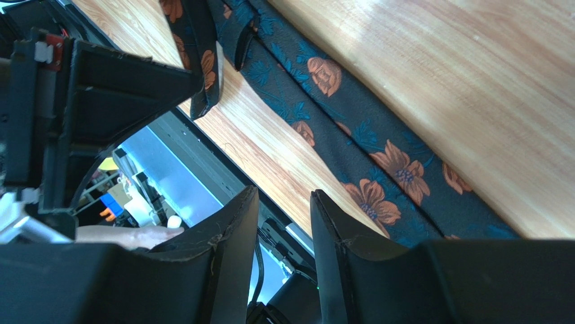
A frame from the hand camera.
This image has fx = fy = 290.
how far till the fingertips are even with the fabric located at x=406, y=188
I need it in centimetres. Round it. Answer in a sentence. In the pointing direction, the distance still to close between the jaws and the fabric located at x=406, y=188 is 2cm.
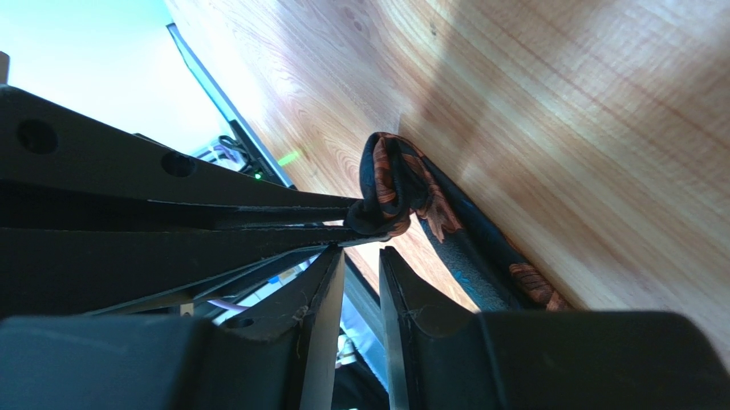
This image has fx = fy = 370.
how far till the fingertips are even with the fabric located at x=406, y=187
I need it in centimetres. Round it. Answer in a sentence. In the pointing direction, the distance still to close between the jaws and the fabric located at x=406, y=187 is 1cm.
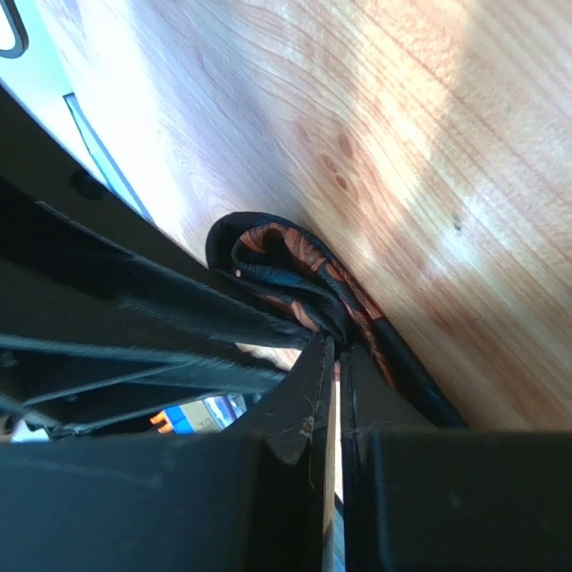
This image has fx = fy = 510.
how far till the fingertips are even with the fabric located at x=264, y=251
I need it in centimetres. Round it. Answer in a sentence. In the pointing direction, the distance still to close between the jaws and the fabric located at x=264, y=251 is 3cm.
